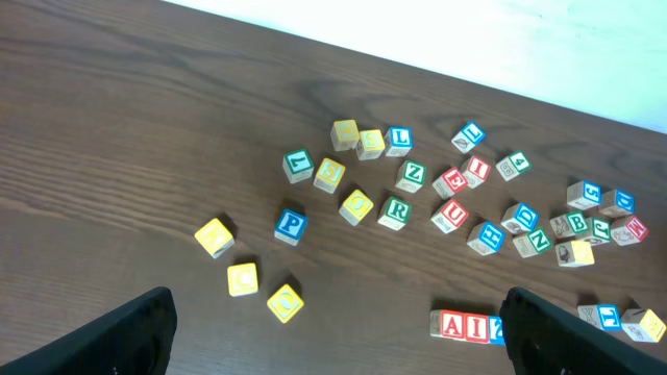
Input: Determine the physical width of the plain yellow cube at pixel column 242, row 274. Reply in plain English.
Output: Maybe 2.9 cm.
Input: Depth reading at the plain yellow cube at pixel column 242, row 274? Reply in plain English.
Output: 36.4 cm.
